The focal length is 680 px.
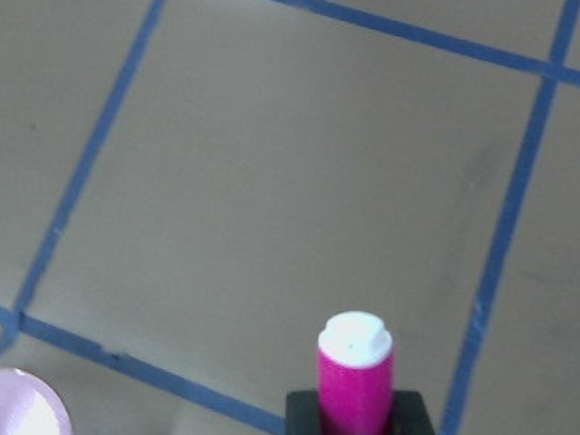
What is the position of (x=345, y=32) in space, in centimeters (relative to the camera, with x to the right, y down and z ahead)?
(3.4, -11.3, 40.6)

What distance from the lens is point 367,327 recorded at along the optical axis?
141 mm

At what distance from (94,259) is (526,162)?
0.25 metres

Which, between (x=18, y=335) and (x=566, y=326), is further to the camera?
(x=18, y=335)

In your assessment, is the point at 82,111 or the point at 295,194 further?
the point at 82,111

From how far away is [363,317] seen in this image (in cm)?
14.4

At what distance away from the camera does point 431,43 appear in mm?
397

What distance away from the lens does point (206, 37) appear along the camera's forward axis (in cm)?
41.7

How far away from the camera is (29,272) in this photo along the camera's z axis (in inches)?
15.62

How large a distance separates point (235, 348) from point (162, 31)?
7.90 inches

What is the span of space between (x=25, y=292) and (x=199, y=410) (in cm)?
12.2

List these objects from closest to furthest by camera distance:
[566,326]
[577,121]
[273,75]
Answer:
[566,326], [577,121], [273,75]

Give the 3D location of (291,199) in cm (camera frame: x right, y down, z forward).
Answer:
(0.1, -1.1, 38.7)

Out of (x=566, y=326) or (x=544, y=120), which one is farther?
(x=544, y=120)

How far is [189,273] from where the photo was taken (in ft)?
1.26

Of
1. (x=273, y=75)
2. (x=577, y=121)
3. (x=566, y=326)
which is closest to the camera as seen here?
(x=566, y=326)

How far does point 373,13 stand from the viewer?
1.333 ft

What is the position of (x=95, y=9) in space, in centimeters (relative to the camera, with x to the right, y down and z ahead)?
(-12.4, -13.3, 43.0)

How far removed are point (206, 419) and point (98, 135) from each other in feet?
0.59

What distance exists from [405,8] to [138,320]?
24.2 cm

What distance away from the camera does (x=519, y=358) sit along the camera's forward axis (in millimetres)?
353

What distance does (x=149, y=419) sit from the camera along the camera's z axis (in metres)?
0.37

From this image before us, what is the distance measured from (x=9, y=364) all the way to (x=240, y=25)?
0.787ft
